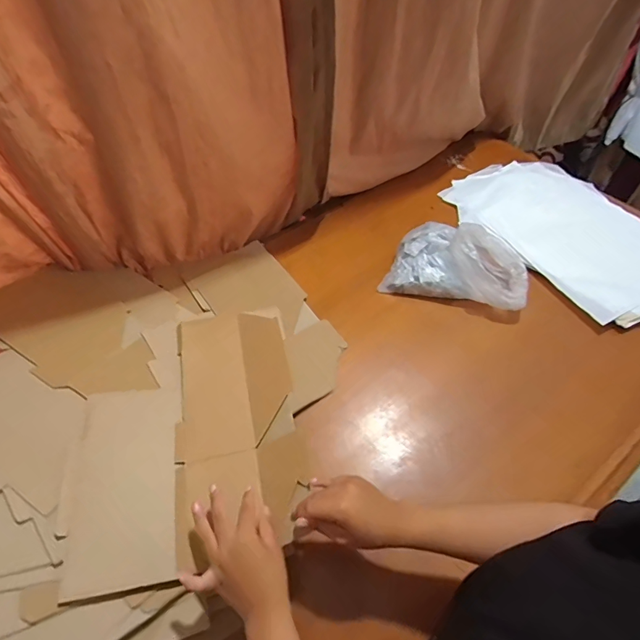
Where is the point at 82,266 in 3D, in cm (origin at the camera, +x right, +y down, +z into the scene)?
(-48.8, -11.0, 84.4)

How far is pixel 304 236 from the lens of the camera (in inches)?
38.33

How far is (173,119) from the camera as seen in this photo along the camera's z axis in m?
0.601

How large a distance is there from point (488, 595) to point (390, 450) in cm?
35.7

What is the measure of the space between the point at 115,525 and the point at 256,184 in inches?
23.79

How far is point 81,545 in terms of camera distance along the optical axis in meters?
0.498

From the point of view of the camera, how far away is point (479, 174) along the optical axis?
42.08 inches

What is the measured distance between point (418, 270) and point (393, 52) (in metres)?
0.416

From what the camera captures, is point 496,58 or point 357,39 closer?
point 357,39

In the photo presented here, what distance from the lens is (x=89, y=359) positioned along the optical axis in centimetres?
67.1

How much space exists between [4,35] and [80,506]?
57.8 centimetres

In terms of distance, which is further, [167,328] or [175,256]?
[175,256]

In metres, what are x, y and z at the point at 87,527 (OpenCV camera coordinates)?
(-0.289, 0.258, 0.511)

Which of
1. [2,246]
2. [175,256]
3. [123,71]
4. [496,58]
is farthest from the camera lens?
[496,58]

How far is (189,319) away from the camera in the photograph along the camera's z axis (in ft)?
2.511

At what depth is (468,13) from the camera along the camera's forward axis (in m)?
0.744

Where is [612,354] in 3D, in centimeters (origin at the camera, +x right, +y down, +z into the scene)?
(54.0, 6.3, 75.9)

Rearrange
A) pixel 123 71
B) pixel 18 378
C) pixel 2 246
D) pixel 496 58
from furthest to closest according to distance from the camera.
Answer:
pixel 496 58 > pixel 2 246 > pixel 18 378 > pixel 123 71

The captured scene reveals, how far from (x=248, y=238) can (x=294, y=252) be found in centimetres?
11.6

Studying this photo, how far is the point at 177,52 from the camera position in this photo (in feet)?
1.754

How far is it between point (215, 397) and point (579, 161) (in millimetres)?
2111

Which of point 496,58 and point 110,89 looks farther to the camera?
point 496,58

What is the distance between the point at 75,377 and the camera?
0.644 m
